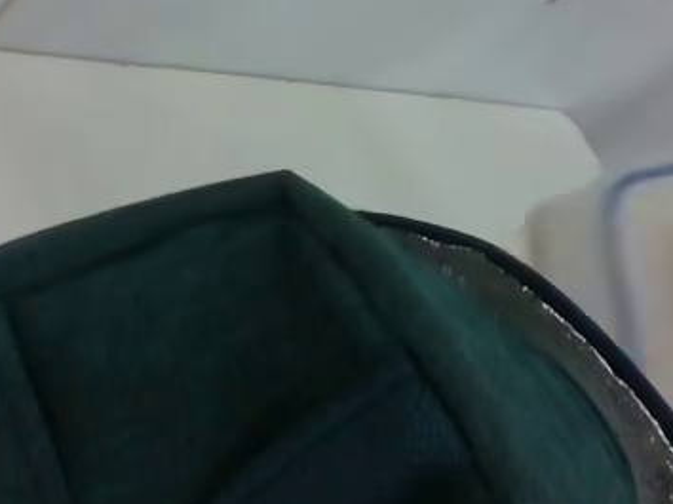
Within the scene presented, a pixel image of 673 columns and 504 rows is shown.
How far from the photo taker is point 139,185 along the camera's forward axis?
0.507 meters

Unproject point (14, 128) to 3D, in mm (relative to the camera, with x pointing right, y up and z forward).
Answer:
(-133, 51, 470)

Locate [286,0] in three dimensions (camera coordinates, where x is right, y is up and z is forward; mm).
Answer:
(-24, 122, 555)

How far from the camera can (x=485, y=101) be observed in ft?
2.675

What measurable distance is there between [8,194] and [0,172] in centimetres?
1.1

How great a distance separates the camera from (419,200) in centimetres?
67.9

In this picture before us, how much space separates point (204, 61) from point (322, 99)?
10.1 centimetres

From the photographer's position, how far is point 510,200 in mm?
766

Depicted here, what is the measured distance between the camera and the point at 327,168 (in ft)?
2.050

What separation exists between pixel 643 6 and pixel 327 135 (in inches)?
10.58

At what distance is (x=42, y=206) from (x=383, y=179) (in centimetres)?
25.0

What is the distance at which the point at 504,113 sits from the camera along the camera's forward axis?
0.833 meters

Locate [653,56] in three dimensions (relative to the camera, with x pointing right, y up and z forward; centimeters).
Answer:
(23.8, 14.8, 88.7)

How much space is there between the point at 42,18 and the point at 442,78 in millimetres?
327

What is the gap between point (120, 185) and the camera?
19.63 inches

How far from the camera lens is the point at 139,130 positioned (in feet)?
1.727

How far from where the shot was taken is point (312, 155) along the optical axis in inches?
24.43
